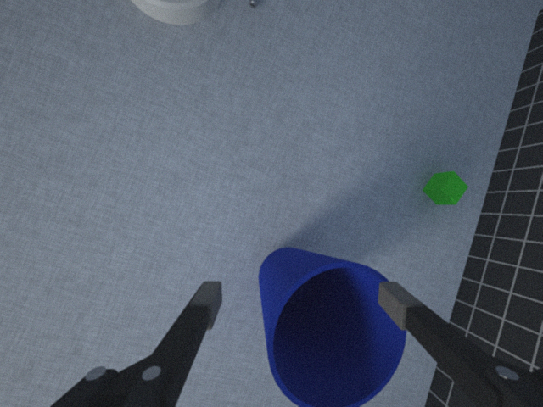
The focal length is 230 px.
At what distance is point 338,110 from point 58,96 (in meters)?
0.250

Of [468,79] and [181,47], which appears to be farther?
[468,79]

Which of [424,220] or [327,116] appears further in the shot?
[424,220]

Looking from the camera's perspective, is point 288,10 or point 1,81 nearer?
point 1,81

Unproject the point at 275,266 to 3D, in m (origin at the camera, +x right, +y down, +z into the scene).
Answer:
(0.003, 0.048, 0.175)

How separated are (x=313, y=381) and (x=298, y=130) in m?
0.203

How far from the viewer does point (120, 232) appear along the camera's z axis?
20.0 centimetres

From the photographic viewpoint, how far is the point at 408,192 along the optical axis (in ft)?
0.855

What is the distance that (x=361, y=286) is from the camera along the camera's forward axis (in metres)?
0.161

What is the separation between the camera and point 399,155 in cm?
25.8

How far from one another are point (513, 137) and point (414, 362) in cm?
61.7

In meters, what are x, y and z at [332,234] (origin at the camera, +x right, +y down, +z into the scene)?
(0.063, 0.032, 0.242)

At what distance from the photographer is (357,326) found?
16.5 centimetres

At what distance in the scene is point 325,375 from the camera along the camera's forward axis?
147 mm

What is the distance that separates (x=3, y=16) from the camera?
18.2 centimetres

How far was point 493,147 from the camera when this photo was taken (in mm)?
286

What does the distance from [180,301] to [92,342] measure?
0.076 metres
